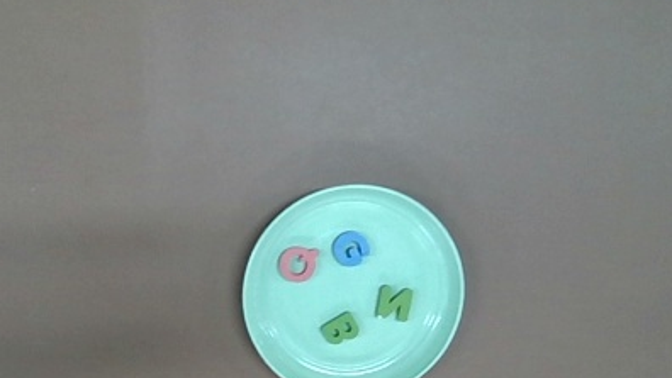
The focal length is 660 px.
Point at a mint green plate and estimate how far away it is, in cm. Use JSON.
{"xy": [352, 314], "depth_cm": 60.6}
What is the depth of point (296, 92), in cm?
57.2
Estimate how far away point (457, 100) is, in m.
0.57
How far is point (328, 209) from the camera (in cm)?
58.7
